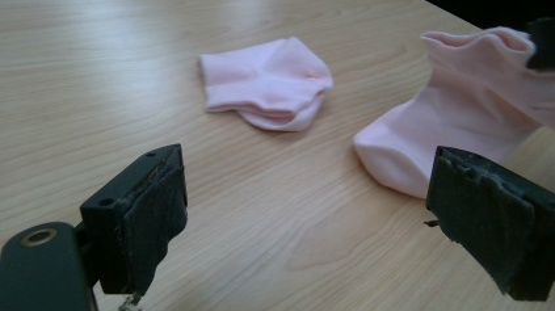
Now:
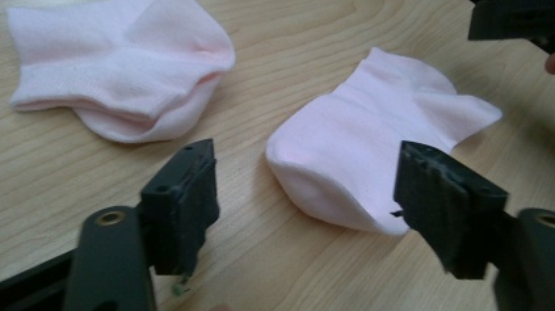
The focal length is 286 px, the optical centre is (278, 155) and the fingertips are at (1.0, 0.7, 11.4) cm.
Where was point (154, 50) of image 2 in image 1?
[282, 77]
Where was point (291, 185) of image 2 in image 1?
[373, 161]
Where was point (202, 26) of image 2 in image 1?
[310, 62]
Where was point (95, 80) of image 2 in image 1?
[254, 93]
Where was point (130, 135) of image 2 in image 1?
[276, 125]
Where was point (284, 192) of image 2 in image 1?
[366, 171]
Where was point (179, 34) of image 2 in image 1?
[296, 67]
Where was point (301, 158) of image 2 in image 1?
[381, 140]
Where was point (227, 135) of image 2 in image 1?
[330, 131]
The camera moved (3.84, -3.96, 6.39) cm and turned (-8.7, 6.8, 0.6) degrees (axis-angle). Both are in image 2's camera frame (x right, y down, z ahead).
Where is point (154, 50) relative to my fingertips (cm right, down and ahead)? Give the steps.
Same point in image 1: (282, 77)
Lens distortion: small
Without the rotation = (282, 77) rotated by (8.7, -6.8, -0.6) degrees = (246, 27)
Disparity in x = 246 − 154 = 92 px
Pixels from centre = 246 − 278 = -32 px
Depth = (focal length × move right − pixels from centre × move ahead) / disparity = (286 × 3.84 − (-32) × 6.39) / 92 = (1098.24 − (-204.48)) / 92 = 1302.72 / 92 = 14.2 cm
Right of the camera = (x − centre x) × depth / focal length = (154 − 278) × 14.2 / 286 = -6.2 cm
Down from the camera = (y − centre y) × depth / focal length = (50 − 155) × 14.2 / 286 = -5.2 cm
Offset = (right, down, depth) − fingertips = (-6.2, -5.2, 14.2) − (1.0, 0.7, 11.4) = (-7.2, -5.9, 2.8) cm
Between the fingers? no
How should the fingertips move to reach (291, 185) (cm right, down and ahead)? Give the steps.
Same point in image 1: (373, 161)
Lens distortion: small
Without the rotation = (373, 161) rotated by (8.7, -6.8, -0.6) degrees = (337, 117)
Disparity in y = 117 − 185 = -68 px
Pixels from centre = 117 − 155 = -38 px
Depth = (focal length × move down − pixels from centre × move ahead) / disparity = (286 × (-3.96) − (-38) × 6.39) / (-68) = (-1132.56 − (-242.82)) / (-68) = -889.74 / (-68) = 13.1 cm
Right of the camera = (x − centre x) × depth / focal length = (291 − 278) × 13.1 / 286 = 0.6 cm
Down from the camera = (y − centre y) × depth / focal length = (185 − 155) × 13.1 / 286 = 1.4 cm
Offset = (right, down, depth) − fingertips = (0.6, 1.4, 13.1) − (1.0, 0.7, 11.4) = (-0.4, 0.7, 1.7) cm
Between the fingers? maybe
